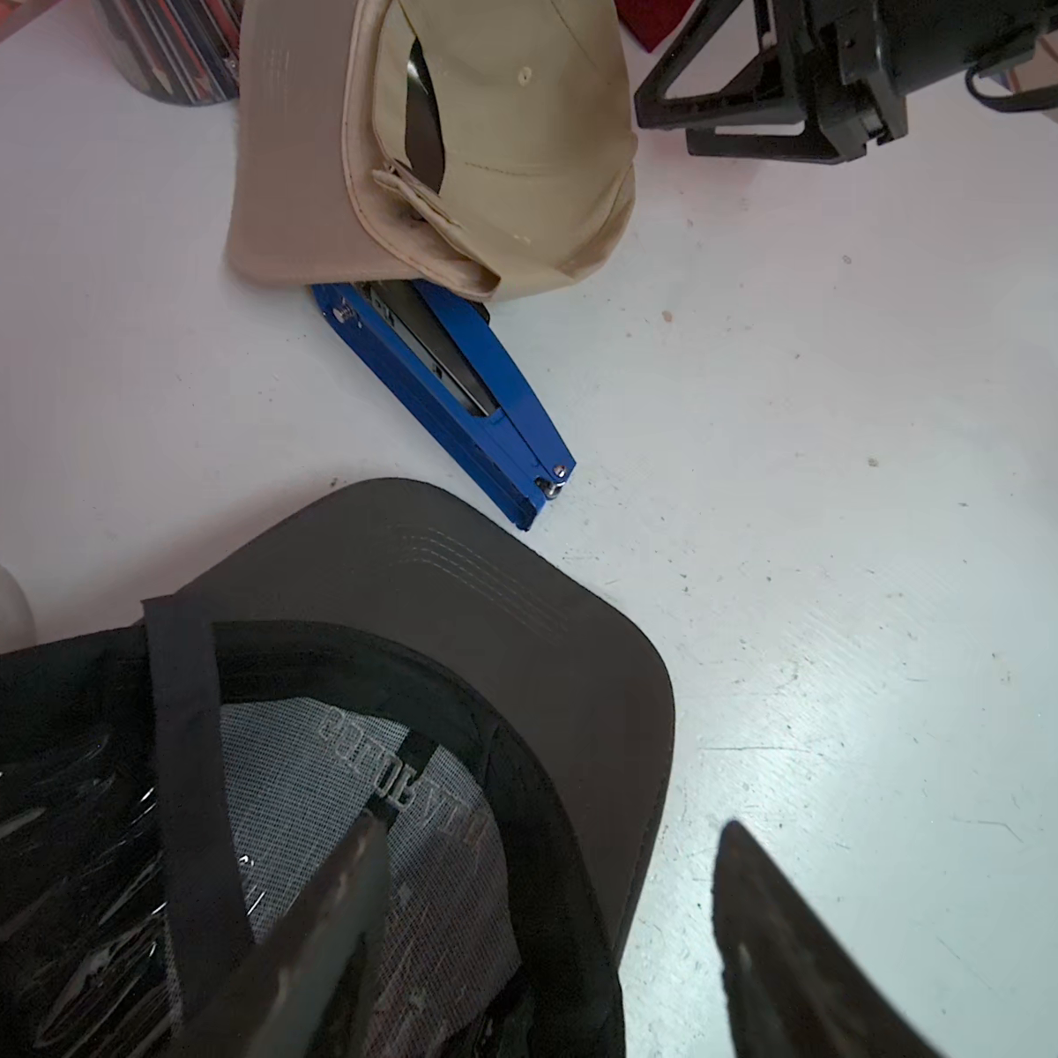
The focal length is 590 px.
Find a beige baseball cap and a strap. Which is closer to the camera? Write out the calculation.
Beige baseball cap: pixel (338, 214), depth ≈ 27.6 cm
Strap: pixel (202, 875), depth ≈ 15.9 cm
Comparison: 15.9 < 27.6
Answer: strap
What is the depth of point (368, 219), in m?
0.267
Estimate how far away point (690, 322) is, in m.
0.336
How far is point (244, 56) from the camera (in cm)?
31.2
